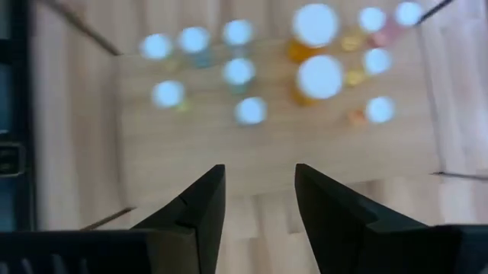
the small bottle at (194, 39) in-plane end effector correction	left: 6.0 centimeters, up: 5.9 centimeters
distance, fingertips to the white cap at (316, 20)	21.0 centimeters
fingertip advance needed to reach the small bottle at (194, 39)	18.0 centimeters
